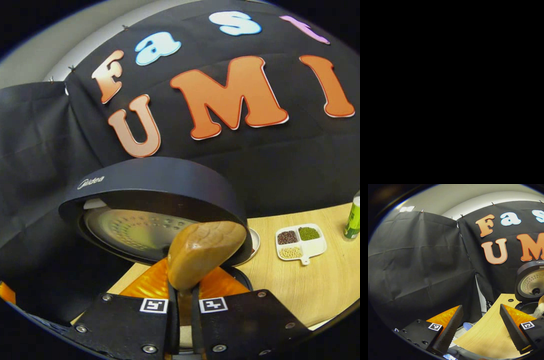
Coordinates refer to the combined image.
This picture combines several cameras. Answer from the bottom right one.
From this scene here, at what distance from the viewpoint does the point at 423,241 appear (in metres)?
0.665

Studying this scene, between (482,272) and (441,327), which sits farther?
(482,272)

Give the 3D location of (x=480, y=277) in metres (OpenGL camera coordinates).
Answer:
(0.341, -0.083, -1.037)

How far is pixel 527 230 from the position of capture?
0.401m

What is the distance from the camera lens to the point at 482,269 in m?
0.989

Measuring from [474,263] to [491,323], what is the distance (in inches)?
32.95

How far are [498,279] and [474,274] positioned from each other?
0.351 m

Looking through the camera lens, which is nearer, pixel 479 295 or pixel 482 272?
pixel 482 272

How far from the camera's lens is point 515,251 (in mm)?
570

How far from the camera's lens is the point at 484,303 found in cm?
114.1

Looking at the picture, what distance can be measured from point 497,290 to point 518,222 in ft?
3.344

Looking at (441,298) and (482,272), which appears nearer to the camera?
(441,298)

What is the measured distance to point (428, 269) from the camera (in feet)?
2.159

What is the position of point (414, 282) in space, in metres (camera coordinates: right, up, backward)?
(-0.337, -0.083, -0.548)

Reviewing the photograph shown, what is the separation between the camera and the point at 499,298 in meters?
0.691

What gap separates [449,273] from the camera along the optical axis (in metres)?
0.805

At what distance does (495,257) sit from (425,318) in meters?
0.995
